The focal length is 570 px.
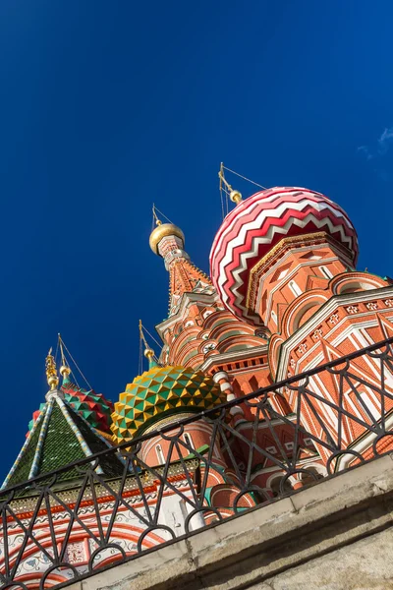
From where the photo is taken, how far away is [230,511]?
9.22 metres

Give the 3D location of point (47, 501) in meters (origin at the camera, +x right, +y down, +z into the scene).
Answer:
(-1.06, 1.47, 4.05)

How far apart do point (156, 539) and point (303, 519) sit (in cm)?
569

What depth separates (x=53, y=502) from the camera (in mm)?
8750

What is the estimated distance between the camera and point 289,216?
1462 cm

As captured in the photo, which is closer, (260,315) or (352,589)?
(352,589)

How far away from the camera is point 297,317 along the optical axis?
12.7 m

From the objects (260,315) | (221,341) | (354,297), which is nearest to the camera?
(354,297)

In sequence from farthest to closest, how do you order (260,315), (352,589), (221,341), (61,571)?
(221,341) > (260,315) > (61,571) > (352,589)

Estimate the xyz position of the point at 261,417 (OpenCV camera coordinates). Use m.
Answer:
(1.61, 3.02, 14.05)

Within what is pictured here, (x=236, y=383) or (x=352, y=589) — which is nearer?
(x=352, y=589)

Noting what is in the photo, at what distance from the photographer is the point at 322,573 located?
297 centimetres

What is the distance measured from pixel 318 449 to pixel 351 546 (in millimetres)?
8627

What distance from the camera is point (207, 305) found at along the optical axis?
75.1 feet

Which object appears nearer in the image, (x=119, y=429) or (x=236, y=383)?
(x=119, y=429)

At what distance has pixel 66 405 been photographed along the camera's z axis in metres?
14.8

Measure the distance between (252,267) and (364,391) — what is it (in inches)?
208

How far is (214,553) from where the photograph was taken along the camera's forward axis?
308cm

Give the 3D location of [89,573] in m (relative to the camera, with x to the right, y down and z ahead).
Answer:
(-0.60, 1.57, 3.21)

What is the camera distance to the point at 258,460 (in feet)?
44.6

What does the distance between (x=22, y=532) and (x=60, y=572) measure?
127 centimetres

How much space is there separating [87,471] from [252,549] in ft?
4.83

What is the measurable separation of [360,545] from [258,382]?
46.4 ft
